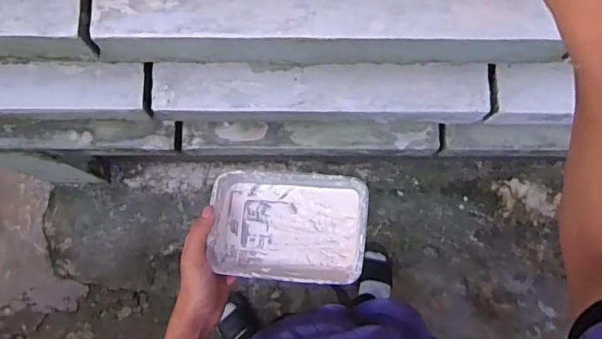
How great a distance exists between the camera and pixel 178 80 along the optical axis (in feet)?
2.901

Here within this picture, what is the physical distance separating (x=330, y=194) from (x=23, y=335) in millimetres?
1391

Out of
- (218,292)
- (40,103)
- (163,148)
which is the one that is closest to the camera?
(218,292)

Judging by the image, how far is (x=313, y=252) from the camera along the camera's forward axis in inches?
21.86

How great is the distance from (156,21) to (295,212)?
0.291 meters

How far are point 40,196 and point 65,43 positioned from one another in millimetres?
1162

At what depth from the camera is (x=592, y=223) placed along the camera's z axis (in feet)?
1.293

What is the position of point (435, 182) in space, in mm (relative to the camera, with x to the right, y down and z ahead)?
(446, 45, 1635)

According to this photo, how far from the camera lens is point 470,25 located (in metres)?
0.608

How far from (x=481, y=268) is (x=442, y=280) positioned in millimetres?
135

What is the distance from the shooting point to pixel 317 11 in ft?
2.001

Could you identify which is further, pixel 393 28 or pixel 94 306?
pixel 94 306

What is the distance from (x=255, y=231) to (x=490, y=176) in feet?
4.182

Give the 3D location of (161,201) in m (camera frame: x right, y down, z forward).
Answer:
(-0.456, 0.106, 1.595)

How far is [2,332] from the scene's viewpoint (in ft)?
4.917

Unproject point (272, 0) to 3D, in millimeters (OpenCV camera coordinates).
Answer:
(-36, -210, 613)

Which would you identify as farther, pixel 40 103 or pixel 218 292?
pixel 40 103

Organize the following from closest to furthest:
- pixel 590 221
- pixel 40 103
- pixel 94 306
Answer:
pixel 590 221 < pixel 40 103 < pixel 94 306

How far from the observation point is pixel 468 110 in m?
0.888

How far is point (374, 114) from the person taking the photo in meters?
0.901

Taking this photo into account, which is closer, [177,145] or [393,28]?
[393,28]

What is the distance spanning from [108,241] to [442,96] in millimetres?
1164

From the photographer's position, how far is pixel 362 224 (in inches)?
20.76
